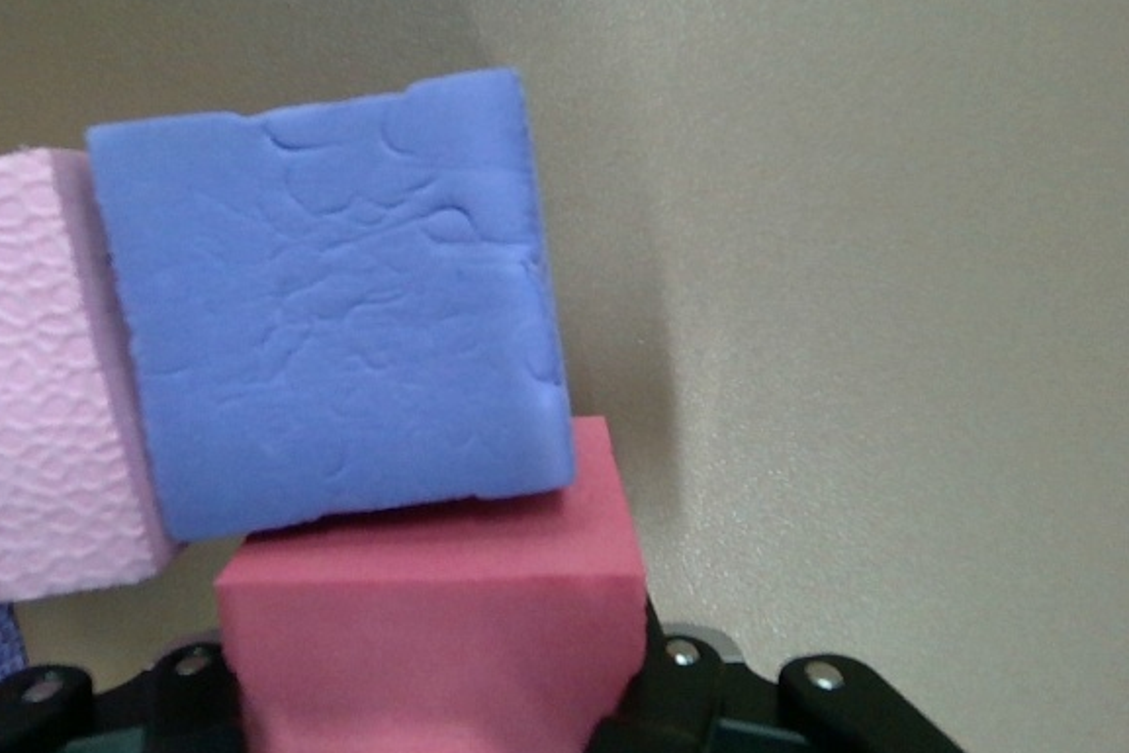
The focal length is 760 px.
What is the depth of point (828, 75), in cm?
15.3
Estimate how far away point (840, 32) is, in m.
0.152
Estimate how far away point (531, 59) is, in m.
0.154
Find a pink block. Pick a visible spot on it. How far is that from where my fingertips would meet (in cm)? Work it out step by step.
Where the fingertips would meet: at (461, 576), depth ≈ 16.4 cm
Pink block: at (460, 634), depth ≈ 10.1 cm
Ahead = object depth - fingertip depth = 10.1 - 16.4 = -6.3 cm
Right of the fingertips ≈ 0.4 cm
Down from the fingertips ≈ -1.5 cm
Distance = sqrt(ahead^2 + right^2 + down^2) = sqrt((-6.3)^2 + 0.4^2 + (-1.5)^2) = 6.5 cm
